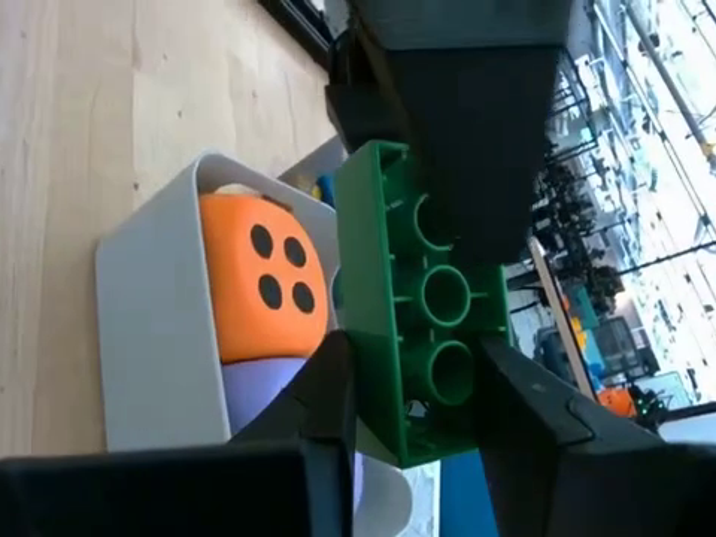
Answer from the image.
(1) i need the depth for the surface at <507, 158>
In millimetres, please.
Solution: Approximately 77 mm.
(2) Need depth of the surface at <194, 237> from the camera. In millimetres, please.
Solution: Depth: 202 mm.
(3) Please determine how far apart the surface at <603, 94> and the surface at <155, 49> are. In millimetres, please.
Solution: It comes to 4888 mm.
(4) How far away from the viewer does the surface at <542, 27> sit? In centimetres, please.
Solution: The camera is 7.2 cm from the surface at <542, 27>.
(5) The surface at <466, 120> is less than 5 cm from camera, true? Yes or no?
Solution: no
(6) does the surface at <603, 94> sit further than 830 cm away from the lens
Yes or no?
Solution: no
